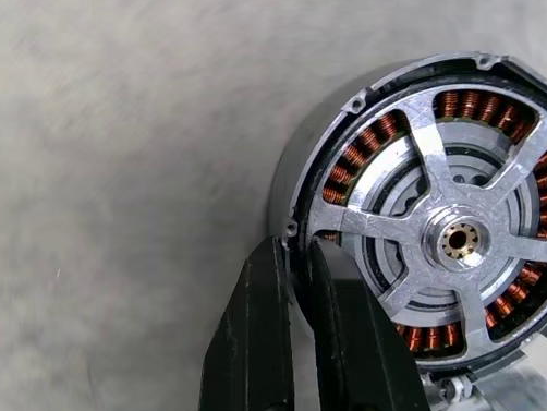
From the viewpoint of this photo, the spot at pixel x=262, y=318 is 0.072 meters away.
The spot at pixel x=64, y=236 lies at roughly 0.098 meters from the camera.
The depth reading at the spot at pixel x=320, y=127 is 0.101 meters.
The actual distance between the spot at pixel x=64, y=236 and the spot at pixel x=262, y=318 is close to 0.055 meters.
